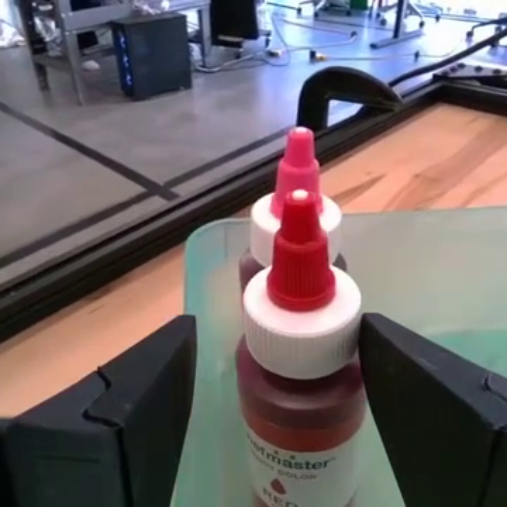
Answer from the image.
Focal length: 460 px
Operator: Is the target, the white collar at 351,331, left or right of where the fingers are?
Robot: Right!
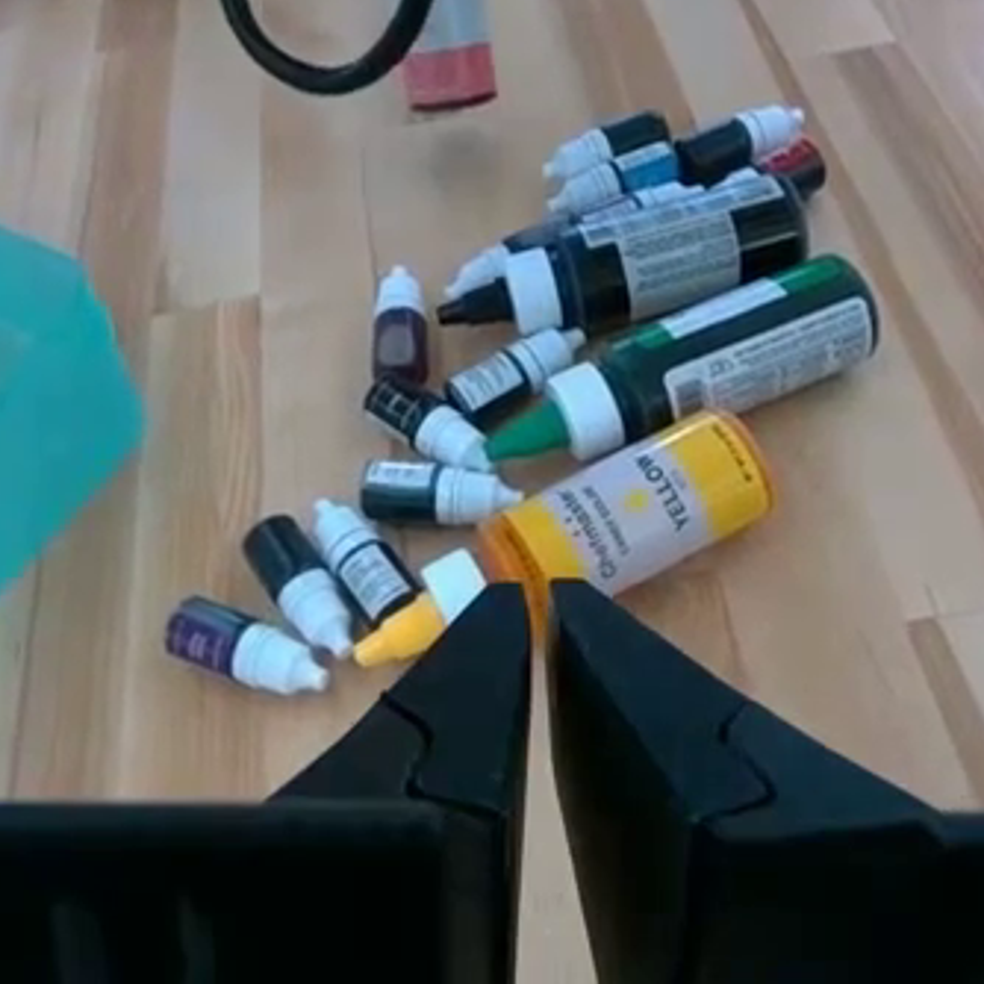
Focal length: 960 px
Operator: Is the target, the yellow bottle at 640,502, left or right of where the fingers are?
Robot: Right!
